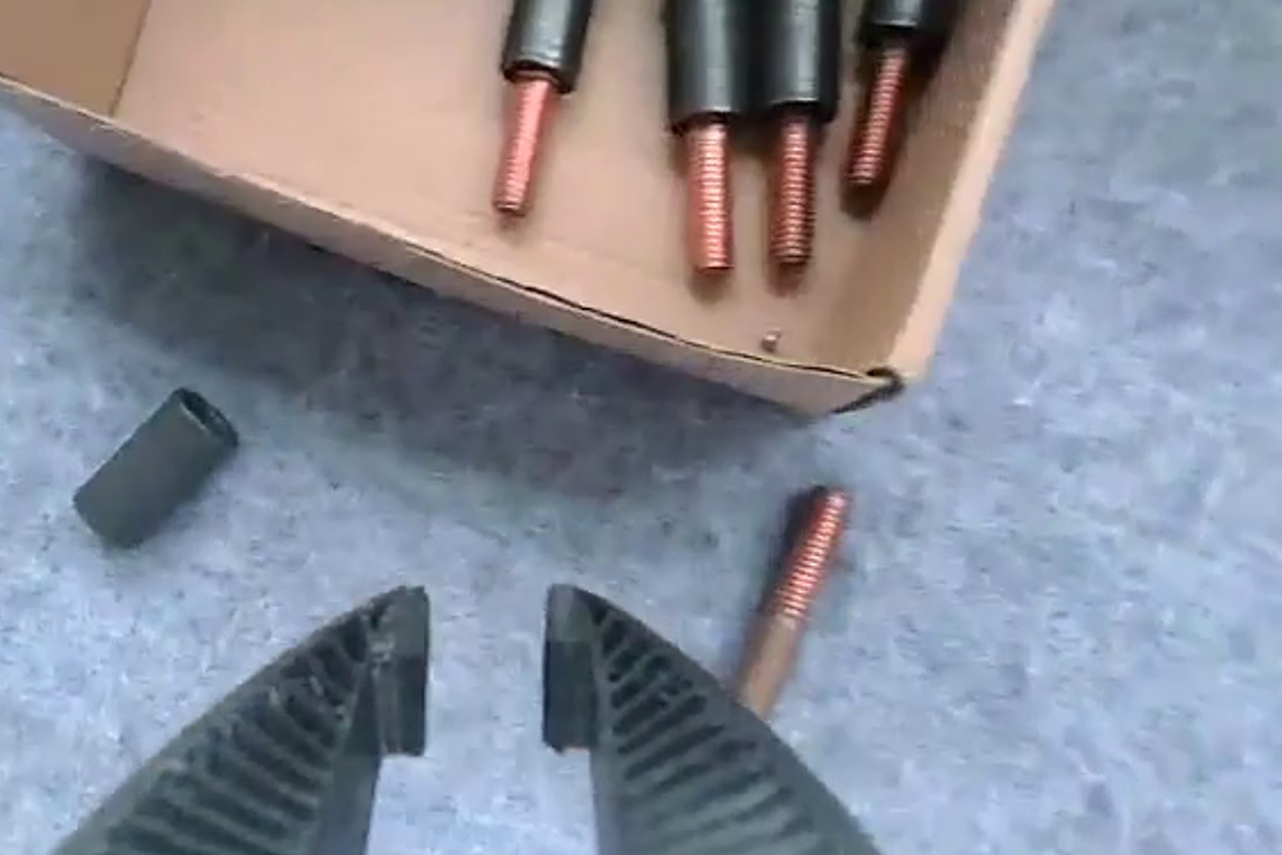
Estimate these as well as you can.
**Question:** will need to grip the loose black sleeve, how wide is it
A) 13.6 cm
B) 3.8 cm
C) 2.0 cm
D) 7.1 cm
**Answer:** C

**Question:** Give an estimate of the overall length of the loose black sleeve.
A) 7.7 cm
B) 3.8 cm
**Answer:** B

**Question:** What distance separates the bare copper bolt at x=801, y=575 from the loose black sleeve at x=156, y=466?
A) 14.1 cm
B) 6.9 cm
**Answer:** A

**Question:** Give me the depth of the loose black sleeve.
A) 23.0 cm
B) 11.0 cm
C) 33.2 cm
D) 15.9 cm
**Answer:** A

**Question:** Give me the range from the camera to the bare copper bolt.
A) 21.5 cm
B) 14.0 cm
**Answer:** A

